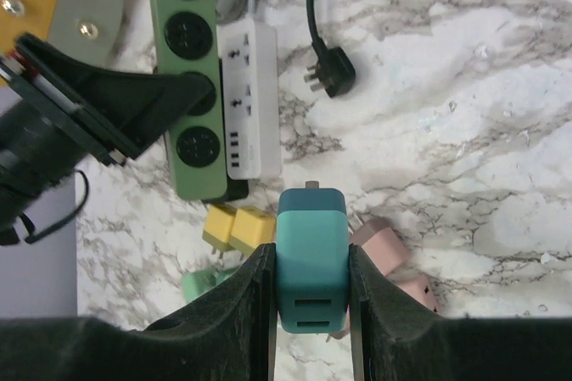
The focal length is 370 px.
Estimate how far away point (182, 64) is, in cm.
29.5
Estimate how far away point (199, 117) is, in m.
0.31
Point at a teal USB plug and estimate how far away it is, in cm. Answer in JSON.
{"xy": [311, 239], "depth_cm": 13.5}
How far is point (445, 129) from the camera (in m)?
0.30
